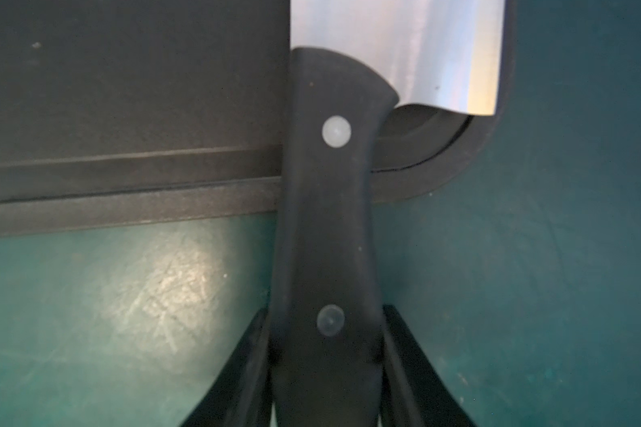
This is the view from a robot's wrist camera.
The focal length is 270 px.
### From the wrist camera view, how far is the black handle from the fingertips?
I estimate 2.8 centimetres.

